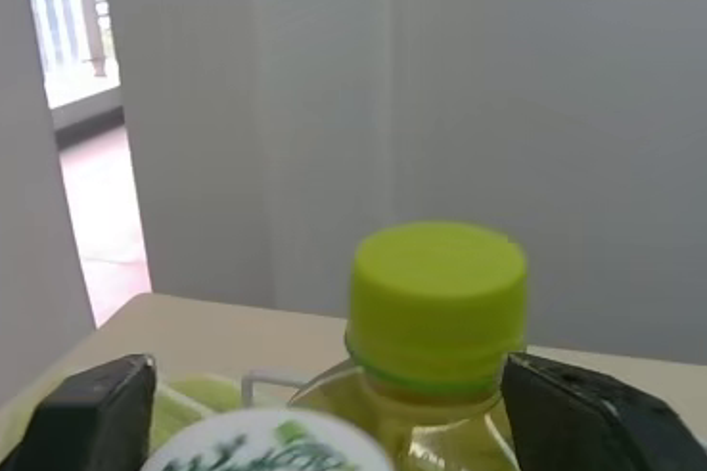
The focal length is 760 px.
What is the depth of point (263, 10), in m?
0.776
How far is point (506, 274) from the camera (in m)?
0.102
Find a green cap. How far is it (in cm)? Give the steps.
Location: (439, 286)
Opposite edges: (351, 300), (523, 313)
Size in pixels = √((523 - 351)² + (313 - 300)²) = 172 px
True size ≈ 2.3 cm
Depth = focal length · true size / size in pixels = 760 · 2.3 / 172 = 10.2 cm
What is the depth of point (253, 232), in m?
0.852
